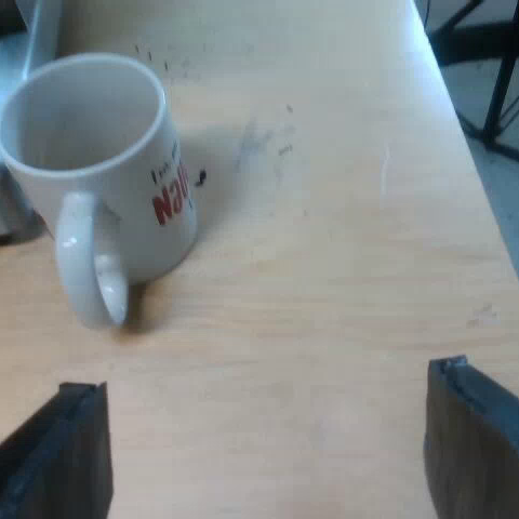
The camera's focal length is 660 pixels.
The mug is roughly eight centimetres across.
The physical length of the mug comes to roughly twelve centimetres.
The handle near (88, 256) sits twenty-nine centimetres from the camera.
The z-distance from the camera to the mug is thirty-seven centimetres.
